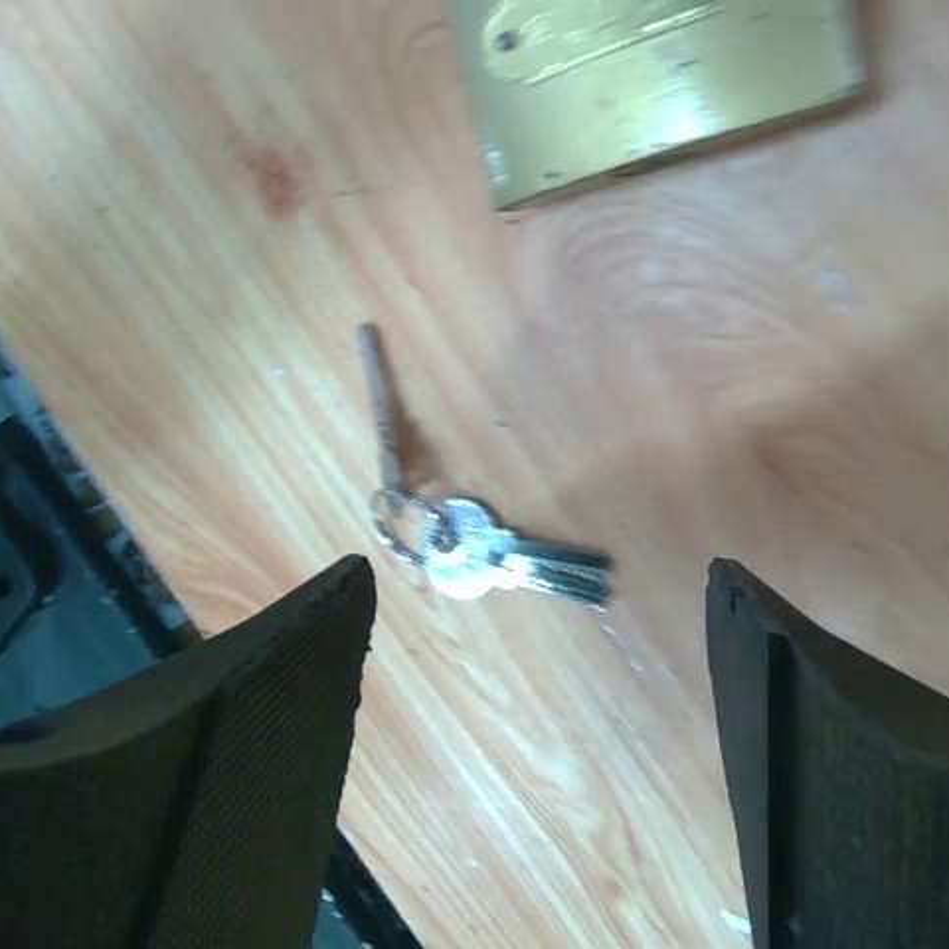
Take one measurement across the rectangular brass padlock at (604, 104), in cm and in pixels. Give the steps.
Physical size ~ 6.3 cm
Endpoints: (473, 104), (831, 104)
Size in pixels = 831 - 473 = 358 px
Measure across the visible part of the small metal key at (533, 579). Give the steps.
Physical size ~ 4.5 cm
Endpoints: (428, 534), (599, 608)
Size in pixels = sqrt((599 - 428)**2 + (608 - 534)**2) = 186 px
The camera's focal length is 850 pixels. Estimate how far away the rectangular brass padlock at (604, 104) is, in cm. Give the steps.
Distance = focal length * physical size / size in pixels = 850 * 6.3 / 358 = 15.0 cm
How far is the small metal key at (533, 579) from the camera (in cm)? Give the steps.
Distance = focal length * physical size / size in pixels = 850 * 4.5 / 186 = 20.6 cm
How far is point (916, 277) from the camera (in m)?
0.143
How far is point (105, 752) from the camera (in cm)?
6.7
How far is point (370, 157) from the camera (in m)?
0.181
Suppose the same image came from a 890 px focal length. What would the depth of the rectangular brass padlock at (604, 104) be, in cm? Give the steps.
Distance = focal length * physical size / size in pixels = 890 * 6.3 / 358 = 15.7 cm
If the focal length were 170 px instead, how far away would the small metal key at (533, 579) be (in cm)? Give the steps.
Distance = focal length * physical size / size in pixels = 170 * 4.5 / 186 = 4.1 cm
